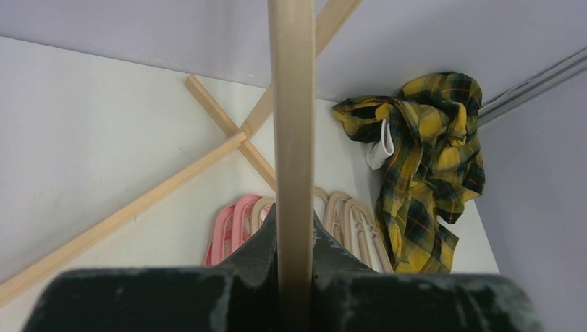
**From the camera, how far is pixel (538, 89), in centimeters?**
71.0 cm.

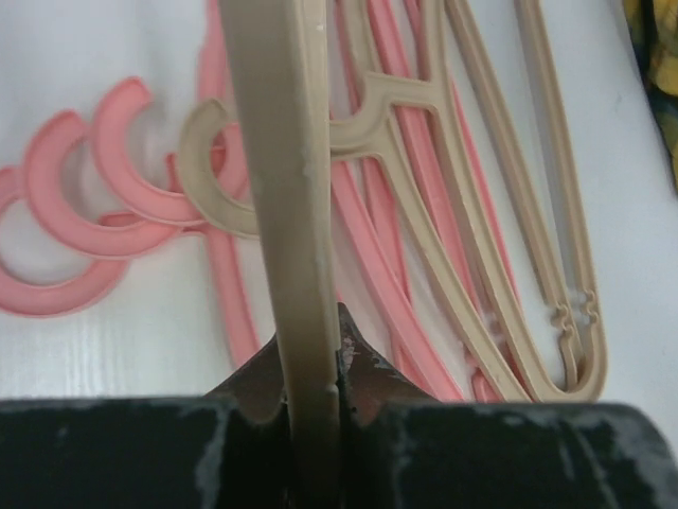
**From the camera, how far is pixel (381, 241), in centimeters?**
26.9 cm.

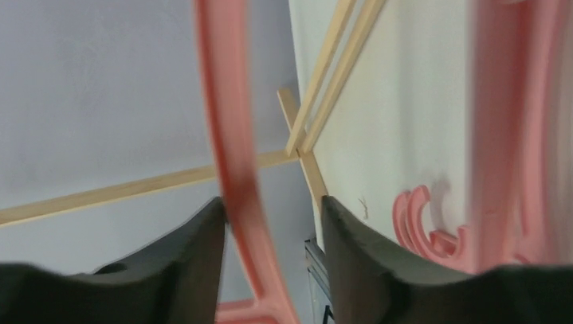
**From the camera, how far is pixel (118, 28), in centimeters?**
56.1 cm.

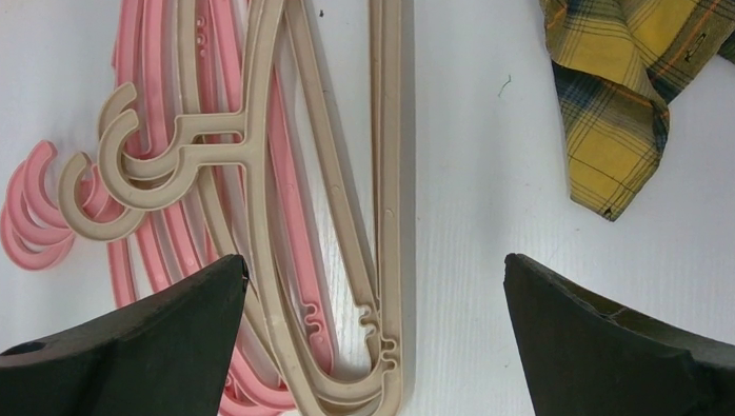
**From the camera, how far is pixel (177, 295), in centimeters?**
10.6 cm.

